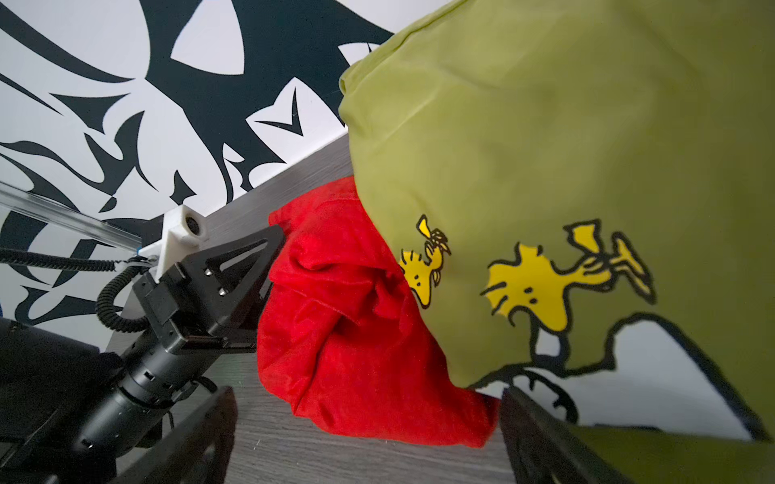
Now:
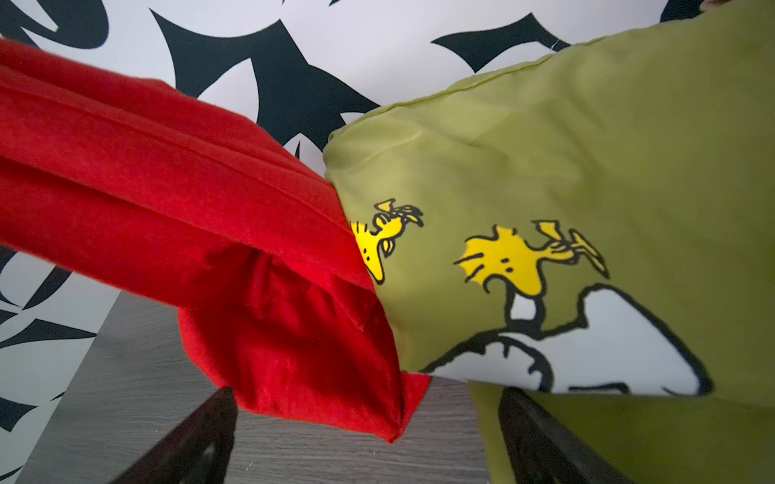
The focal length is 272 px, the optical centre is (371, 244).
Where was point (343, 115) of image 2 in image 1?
[343, 49]
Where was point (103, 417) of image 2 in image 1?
hidden
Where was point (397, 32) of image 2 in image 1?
out of view
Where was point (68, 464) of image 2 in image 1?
hidden
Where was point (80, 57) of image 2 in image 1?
[38, 4]
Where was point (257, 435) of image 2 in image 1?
[263, 414]
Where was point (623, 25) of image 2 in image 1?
out of view
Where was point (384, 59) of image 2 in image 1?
out of view
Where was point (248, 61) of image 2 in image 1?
out of view
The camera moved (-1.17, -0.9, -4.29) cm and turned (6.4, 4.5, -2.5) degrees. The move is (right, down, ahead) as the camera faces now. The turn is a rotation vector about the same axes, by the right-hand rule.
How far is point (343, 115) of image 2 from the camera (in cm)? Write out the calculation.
In image 1: (343, 49)
Lens distortion: small, but non-square pixels can throw off triangulation
Estimated depth: about 34.9 cm
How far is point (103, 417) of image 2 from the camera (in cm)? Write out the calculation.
In image 1: hidden, so can't triangulate
Estimated depth: about 41.9 cm
